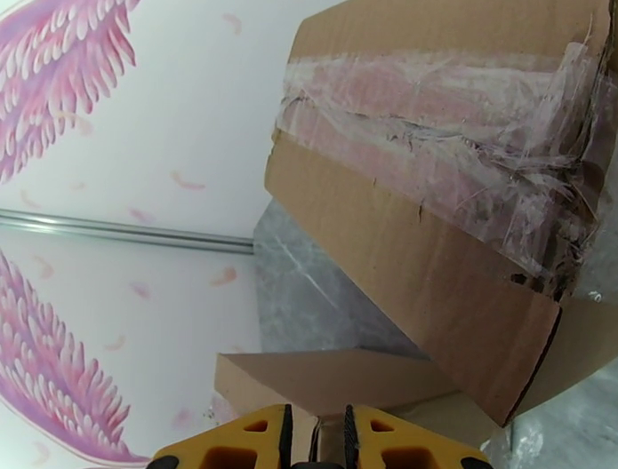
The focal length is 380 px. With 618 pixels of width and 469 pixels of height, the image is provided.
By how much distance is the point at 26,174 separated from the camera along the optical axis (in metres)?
0.594

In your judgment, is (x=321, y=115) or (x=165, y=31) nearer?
(x=321, y=115)

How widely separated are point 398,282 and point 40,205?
0.856m

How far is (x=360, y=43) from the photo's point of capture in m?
0.157

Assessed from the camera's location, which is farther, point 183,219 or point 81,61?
point 183,219

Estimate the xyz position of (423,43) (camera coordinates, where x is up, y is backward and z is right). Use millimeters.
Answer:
(67, -115, 40)

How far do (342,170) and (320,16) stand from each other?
0.383 feet

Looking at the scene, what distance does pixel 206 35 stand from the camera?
0.437 meters

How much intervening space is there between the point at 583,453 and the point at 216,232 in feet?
2.699

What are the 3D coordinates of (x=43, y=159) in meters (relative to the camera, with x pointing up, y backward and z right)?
(0.144, -0.573, -0.517)

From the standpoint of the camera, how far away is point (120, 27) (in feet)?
1.305

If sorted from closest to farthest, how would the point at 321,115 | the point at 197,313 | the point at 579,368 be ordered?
the point at 579,368, the point at 321,115, the point at 197,313

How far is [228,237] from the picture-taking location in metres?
0.882

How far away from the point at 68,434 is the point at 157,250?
476 mm

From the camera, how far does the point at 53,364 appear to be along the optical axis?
0.597 m

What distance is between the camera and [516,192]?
80mm

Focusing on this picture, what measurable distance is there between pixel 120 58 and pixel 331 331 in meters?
0.489

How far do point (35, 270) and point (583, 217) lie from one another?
91.2 centimetres

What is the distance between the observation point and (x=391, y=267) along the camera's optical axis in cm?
12.6

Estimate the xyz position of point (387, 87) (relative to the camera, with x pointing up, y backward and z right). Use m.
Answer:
(0.057, -0.135, 0.030)

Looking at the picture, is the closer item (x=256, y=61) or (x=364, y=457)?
(x=364, y=457)

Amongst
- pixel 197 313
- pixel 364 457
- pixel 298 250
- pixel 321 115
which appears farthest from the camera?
pixel 197 313

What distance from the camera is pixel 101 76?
0.459 meters
